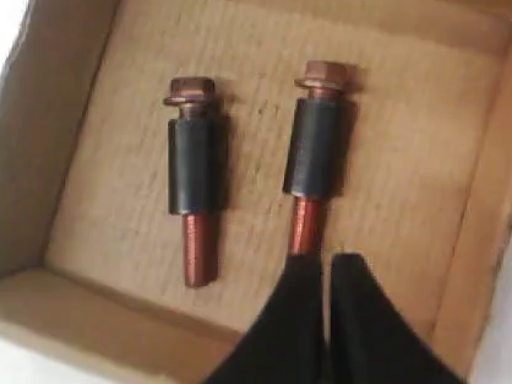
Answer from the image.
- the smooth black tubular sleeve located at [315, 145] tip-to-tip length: 3.5 centimeters
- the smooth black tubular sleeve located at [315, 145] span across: 1.8 centimeters
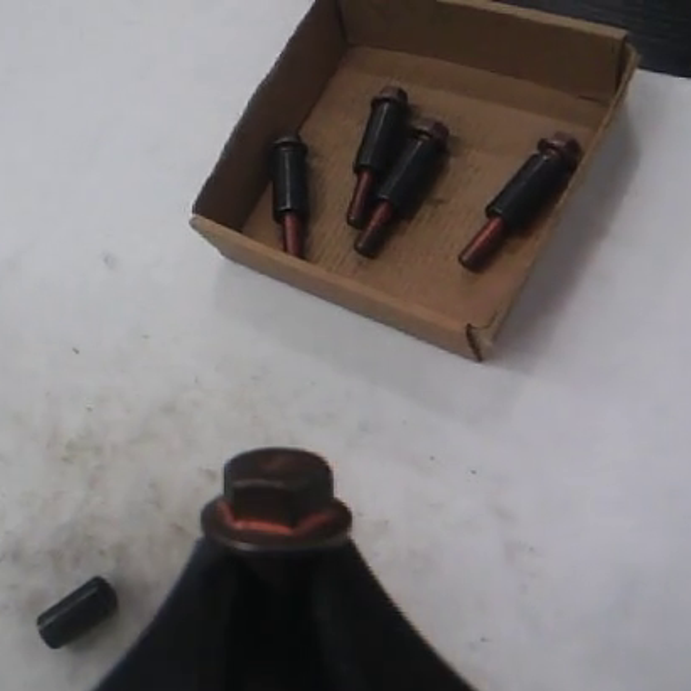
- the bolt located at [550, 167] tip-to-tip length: 7.5 centimeters
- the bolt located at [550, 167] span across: 1.9 centimeters
